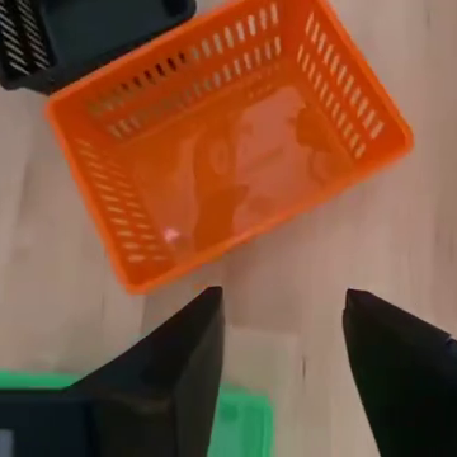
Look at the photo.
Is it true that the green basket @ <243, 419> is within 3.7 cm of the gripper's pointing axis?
no
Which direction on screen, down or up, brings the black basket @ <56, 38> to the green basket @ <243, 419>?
down
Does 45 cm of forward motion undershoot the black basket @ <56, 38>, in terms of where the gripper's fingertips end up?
no
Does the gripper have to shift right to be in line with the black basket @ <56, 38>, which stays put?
no
